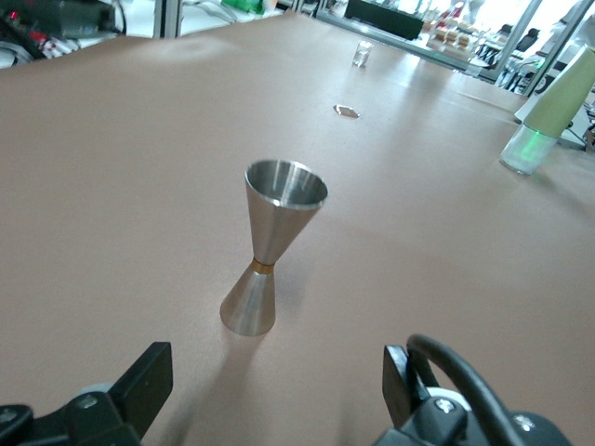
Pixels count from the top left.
> What's the camera's distance to pixel x=92, y=232? Give it in mm. Roughly is fine.
287 millimetres.
> What depth would a depth sensor at the camera report for pixel x=199, y=396? Give it in mm. Roughly is fine.
212 millimetres.
> Please tell me the depth of pixel x=403, y=81 as seen from the camera. Give it in mm. Roughly is fine.
1134 millimetres.
> delta depth pixel x=457, y=161 vs pixel x=93, y=424? Give it in mm. Roughly is fine.
585 millimetres.
> As seen in the photo, which lies farther from the camera: pixel x=540, y=153 or pixel x=171, y=111?
Pixel x=540, y=153.
> Judging from the image, how far is pixel x=403, y=81 from pixel x=92, y=232? Give it in mm. Roughly is fine.
1084 millimetres.
